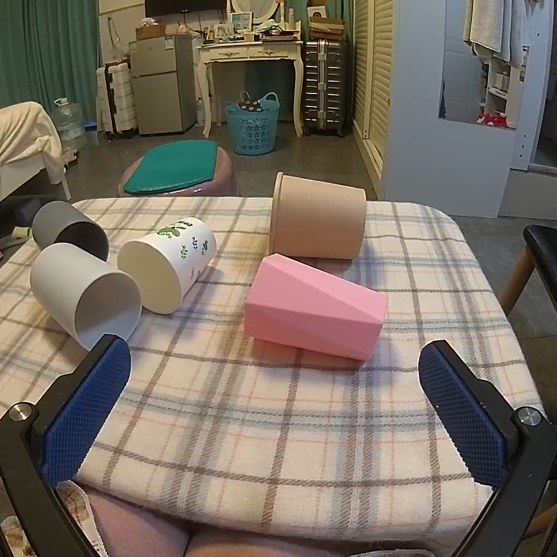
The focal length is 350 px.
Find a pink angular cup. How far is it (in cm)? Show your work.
Position in the image: (299, 306)
Edge pixels: (249, 290), (378, 335)
Size in pixels = sqrt((378 - 249)^2 + (335 - 290)^2) = 137 px
Physical size: about 9.5 cm
Distance = focal length * physical size / size in pixels = 350 * 9.5 / 137 = 24.3 cm
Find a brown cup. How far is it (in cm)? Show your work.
Position in the image: (315, 217)
Edge pixels: (271, 212), (364, 223)
Size in pixels = sqrt((364 - 271)^2 + (223 - 212)^2) = 94 px
Physical size: about 8.7 cm
Distance = focal length * physical size / size in pixels = 350 * 8.7 / 94 = 32.4 cm
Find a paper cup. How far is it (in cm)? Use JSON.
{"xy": [93, 301], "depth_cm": 26.5}
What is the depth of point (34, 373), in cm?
23.3
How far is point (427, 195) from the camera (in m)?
1.431
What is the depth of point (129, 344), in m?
0.270
